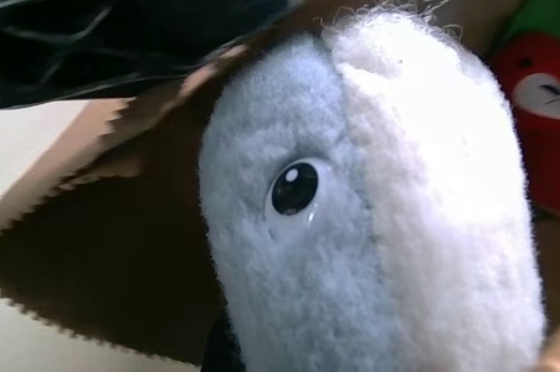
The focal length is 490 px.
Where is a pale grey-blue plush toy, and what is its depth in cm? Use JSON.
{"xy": [365, 206], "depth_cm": 5.5}
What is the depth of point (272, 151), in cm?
6.1
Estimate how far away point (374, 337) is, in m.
0.052
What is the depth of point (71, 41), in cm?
6.6
